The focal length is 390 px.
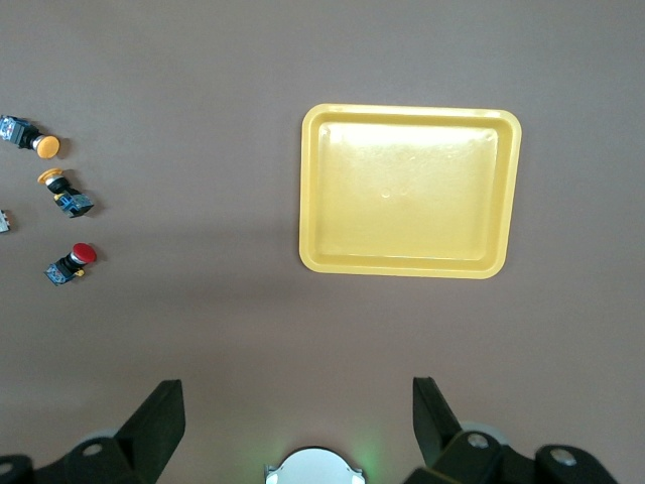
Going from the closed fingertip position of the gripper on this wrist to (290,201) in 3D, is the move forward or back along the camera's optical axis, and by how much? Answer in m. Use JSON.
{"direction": "forward", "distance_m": 0.476}

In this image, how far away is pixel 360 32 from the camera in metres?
0.58

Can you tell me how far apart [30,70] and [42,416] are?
0.62 m

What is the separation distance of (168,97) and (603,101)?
26.55 inches

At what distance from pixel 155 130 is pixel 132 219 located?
0.15 metres

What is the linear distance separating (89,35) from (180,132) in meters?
0.20

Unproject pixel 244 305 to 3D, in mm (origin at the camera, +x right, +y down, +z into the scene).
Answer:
(-140, 107, 679)

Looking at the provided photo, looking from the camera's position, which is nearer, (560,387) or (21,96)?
(21,96)

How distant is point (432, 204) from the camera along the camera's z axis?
63.3 centimetres

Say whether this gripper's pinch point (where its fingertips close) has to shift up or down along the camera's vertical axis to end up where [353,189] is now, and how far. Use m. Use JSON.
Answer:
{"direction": "up", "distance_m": 0.148}

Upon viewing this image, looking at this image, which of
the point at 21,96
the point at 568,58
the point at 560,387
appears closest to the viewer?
the point at 568,58

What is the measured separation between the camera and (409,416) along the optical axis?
71.2 centimetres

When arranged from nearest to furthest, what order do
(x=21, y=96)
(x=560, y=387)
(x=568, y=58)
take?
(x=568, y=58)
(x=21, y=96)
(x=560, y=387)

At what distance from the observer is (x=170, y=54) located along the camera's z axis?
601mm

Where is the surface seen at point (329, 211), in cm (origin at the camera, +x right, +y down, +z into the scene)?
(0.7, -5.3, 64.1)

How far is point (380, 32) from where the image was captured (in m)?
0.58

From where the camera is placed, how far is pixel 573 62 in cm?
58.2

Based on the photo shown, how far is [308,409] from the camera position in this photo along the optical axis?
71.7 cm

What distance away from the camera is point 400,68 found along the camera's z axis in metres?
0.59

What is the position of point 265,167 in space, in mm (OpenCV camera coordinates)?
(-96, -122, 631)

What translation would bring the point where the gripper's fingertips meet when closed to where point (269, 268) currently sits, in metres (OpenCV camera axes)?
(-0.083, -0.017, 0.501)

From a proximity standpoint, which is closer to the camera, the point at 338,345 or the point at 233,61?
the point at 233,61

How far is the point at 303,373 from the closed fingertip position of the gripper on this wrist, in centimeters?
56.6

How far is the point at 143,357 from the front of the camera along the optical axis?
0.71m

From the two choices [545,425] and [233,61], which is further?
[545,425]

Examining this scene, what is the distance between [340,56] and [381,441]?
67.2 cm

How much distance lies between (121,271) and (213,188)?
223 millimetres
